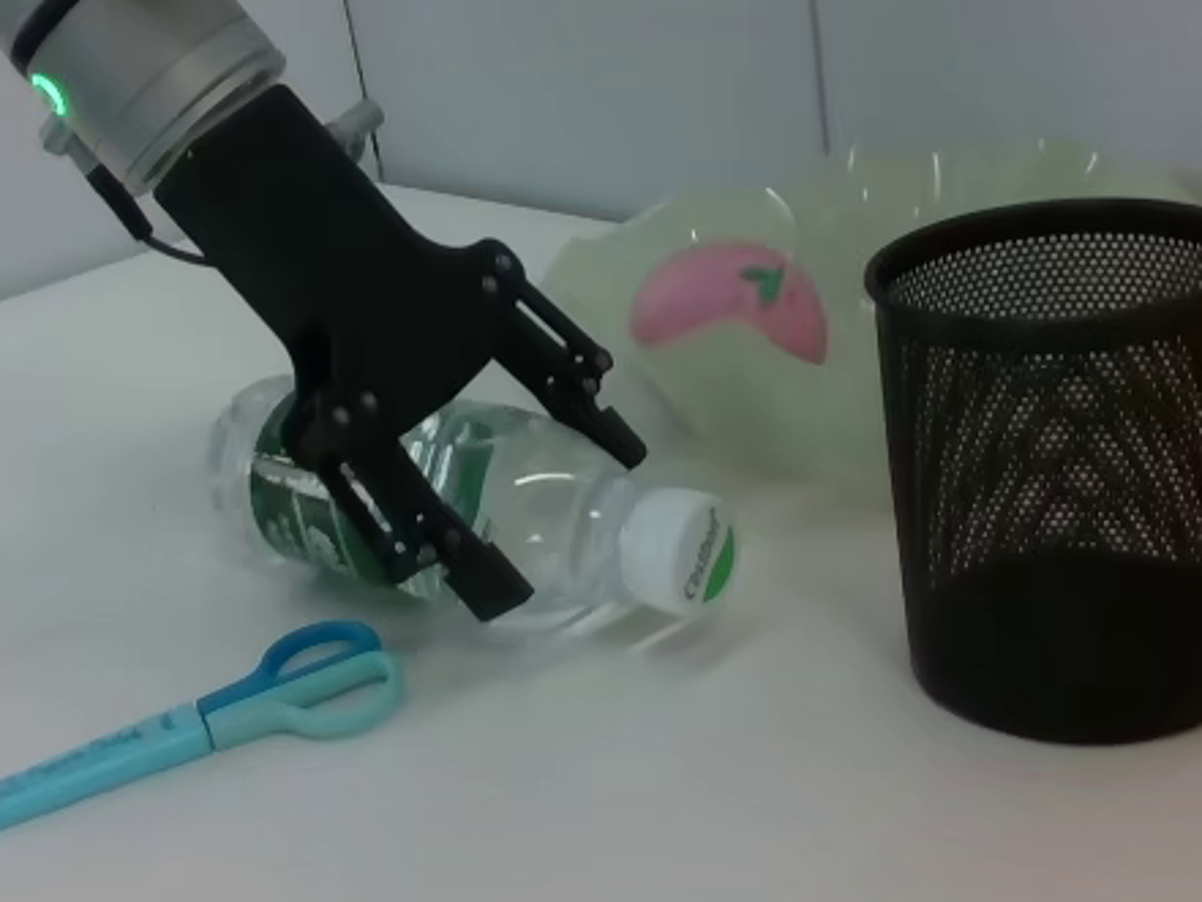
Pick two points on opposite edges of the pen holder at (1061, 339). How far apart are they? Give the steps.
Actual size ≈ 12.8 cm
Edge pixels: (1062, 203), (1062, 739)
Apparent size = 739 - 203 = 536 px
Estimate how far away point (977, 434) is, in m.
0.359
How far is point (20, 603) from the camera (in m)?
0.556
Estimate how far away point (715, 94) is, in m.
0.757
